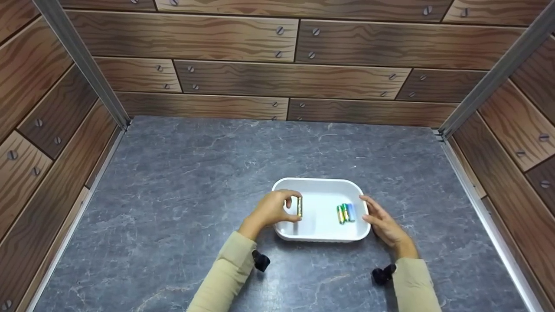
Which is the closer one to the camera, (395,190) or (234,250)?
(234,250)

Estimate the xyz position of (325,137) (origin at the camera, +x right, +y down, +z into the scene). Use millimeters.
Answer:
(200, -48, 827)

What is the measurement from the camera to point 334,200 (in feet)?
2.182

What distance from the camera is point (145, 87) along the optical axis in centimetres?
76.9

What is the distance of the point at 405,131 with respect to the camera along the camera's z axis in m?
0.862

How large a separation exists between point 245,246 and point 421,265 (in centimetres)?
37.2

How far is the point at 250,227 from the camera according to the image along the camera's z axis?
0.488 metres

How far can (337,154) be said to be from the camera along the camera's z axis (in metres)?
0.783

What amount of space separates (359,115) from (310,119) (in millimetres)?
176

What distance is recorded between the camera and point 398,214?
0.668 meters

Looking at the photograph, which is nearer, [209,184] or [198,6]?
[198,6]

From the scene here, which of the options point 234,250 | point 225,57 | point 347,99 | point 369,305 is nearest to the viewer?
point 234,250

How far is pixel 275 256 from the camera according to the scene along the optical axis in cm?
58.6

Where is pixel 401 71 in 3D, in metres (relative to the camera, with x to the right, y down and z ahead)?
(0.397, -0.238, 0.704)

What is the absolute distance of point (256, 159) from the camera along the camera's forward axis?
0.760m

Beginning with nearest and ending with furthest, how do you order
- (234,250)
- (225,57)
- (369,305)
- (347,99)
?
(234,250)
(369,305)
(225,57)
(347,99)

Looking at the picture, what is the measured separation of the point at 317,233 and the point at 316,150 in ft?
0.917

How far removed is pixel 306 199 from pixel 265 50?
43.1 cm

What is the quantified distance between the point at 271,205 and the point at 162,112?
0.567m

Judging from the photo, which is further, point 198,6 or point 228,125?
point 228,125

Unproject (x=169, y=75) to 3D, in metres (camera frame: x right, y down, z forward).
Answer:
(-0.307, -0.234, 0.727)

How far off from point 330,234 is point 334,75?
0.464 m

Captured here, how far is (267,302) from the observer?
1.724 ft
